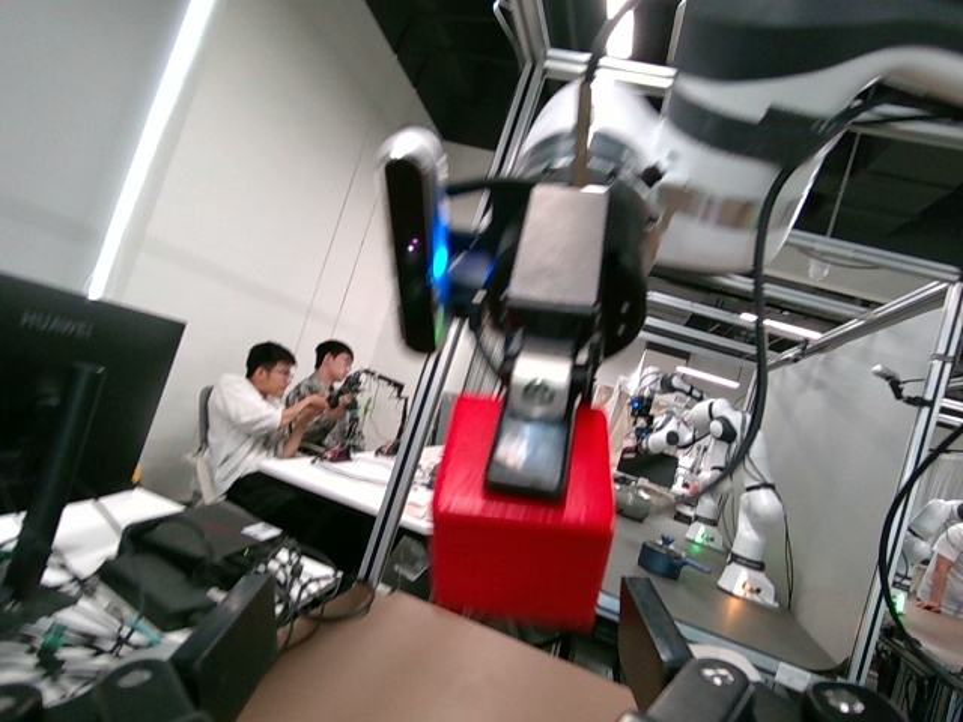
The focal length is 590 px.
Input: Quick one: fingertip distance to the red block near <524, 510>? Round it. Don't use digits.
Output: Five centimetres.
